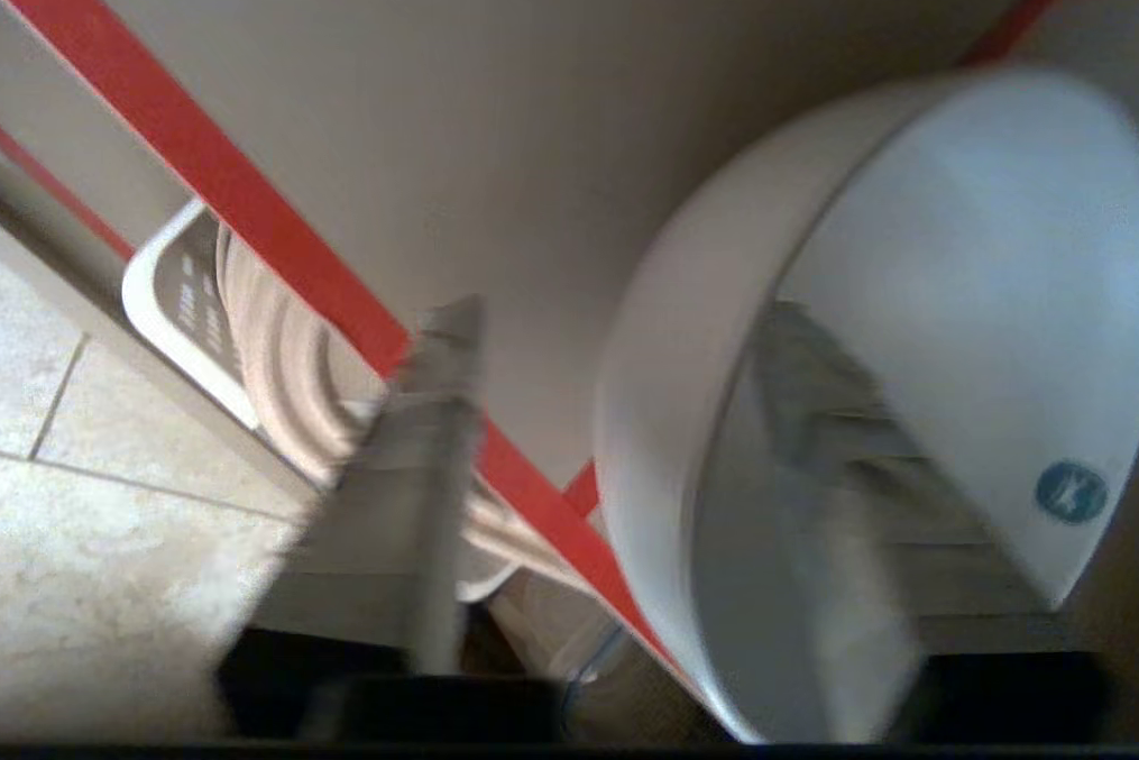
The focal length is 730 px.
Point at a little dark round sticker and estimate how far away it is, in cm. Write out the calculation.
Pixel: (1071, 494)
Edges: (1058, 519), (1084, 467)
Size in the image = sqrt((1084 - 1058)**2 + (519 - 467)**2) = 58 px
Actual size ~ 1.2 cm
Depth = focal length * actual size / size in the image = 730 * 1.2 / 58 = 15.1 cm
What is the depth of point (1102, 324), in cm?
14.1
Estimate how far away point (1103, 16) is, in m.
0.20
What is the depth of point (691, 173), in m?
0.15
